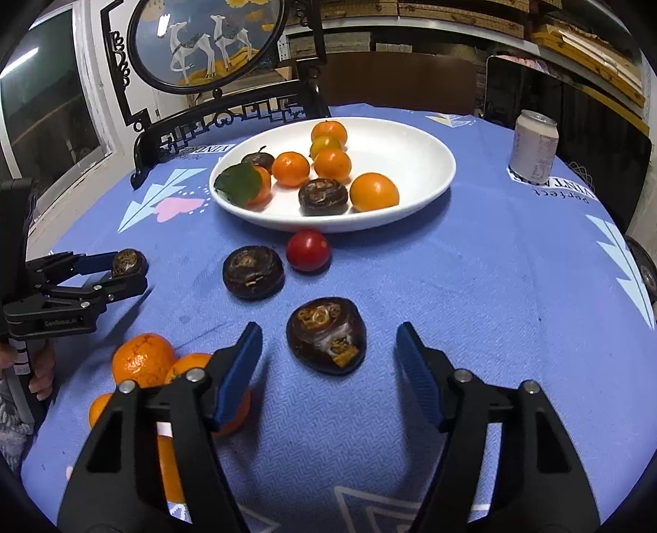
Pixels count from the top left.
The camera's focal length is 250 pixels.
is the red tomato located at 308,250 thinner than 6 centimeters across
yes

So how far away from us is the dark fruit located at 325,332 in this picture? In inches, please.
~4.7 inches

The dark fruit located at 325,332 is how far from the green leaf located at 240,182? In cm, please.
~14.1 centimeters

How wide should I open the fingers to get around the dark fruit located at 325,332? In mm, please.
~41 millimeters

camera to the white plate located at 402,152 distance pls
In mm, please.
~281 millimeters

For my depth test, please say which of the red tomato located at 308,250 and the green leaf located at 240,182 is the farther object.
the green leaf

